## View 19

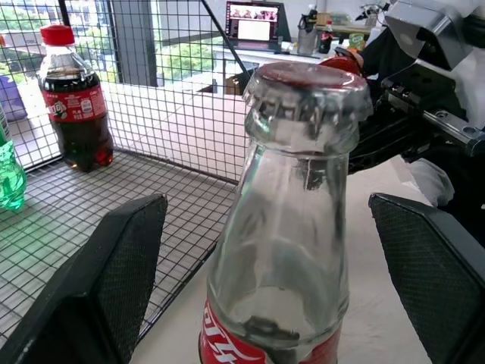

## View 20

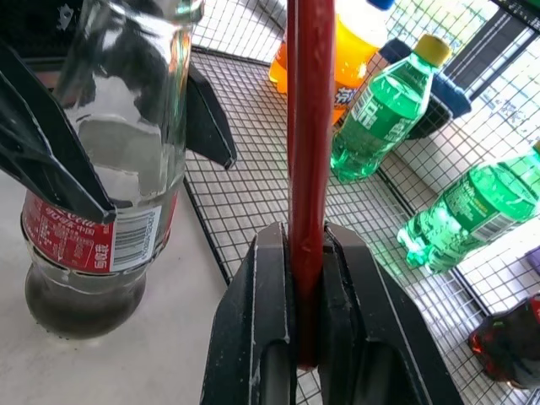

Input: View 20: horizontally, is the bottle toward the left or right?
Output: right
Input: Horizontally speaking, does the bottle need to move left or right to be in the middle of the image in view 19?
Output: right
